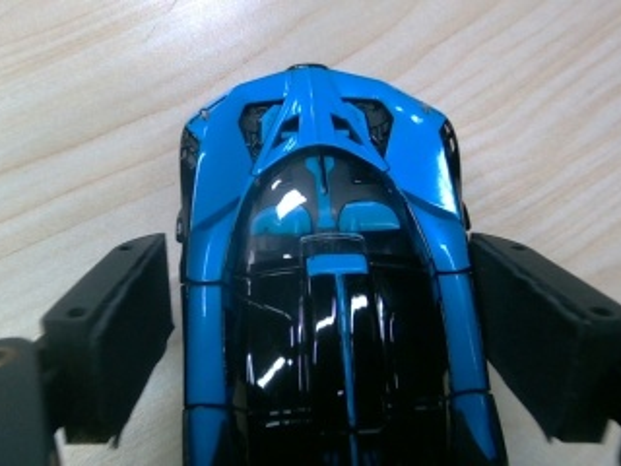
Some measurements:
Pixel (385,101) and the blue toy car at (321,195) are 2.5cm apart.
The blue toy car at (321,195) sits 8.1cm from the camera.
From the viewpoint of this photo, pixel (464,375) is 7.5cm away.
